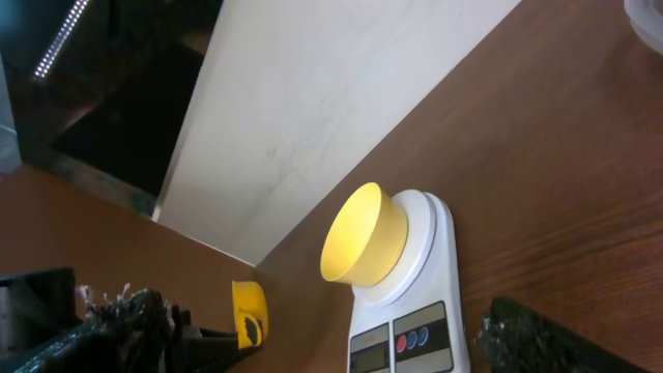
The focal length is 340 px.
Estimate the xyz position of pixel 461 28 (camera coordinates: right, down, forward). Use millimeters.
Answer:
(208, -247, 523)

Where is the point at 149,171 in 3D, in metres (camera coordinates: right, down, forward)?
(-0.532, -0.044, 0.994)

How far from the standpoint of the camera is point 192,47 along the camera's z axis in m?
0.68

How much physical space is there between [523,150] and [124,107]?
0.89 meters

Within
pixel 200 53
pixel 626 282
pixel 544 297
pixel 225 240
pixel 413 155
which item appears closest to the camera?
pixel 626 282

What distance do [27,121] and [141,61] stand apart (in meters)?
0.49

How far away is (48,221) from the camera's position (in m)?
0.94

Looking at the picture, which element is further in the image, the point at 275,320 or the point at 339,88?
the point at 275,320

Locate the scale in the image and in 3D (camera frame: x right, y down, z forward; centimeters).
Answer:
(420, 312), at (8.2, 11.3, 30.1)

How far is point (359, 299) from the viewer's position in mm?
377

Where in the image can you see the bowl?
(363, 237)

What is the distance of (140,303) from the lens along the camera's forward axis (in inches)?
3.26

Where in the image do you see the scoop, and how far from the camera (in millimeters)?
[250,315], 316 millimeters

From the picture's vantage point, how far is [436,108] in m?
0.55

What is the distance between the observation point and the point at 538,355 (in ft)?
0.24

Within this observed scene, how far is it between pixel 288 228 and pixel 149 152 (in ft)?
1.46

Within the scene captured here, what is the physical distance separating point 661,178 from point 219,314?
41.15 inches

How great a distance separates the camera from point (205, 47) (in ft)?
2.20

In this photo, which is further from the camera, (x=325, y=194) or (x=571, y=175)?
(x=325, y=194)

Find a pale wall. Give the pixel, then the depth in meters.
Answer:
(342,94), 0.646 meters

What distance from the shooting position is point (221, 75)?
67.1 cm
